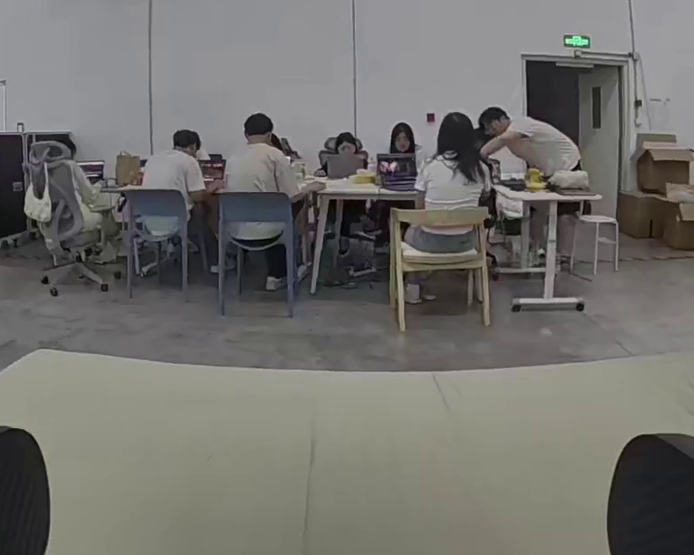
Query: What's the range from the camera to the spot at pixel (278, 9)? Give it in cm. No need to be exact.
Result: 524 cm
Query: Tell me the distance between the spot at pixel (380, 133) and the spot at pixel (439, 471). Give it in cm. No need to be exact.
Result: 516 cm
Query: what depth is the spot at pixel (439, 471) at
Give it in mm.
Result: 891 mm
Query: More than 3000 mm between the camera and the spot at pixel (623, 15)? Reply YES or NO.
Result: YES
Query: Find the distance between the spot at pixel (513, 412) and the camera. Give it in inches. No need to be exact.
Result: 42 in
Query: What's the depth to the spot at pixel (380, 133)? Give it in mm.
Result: 5627 mm
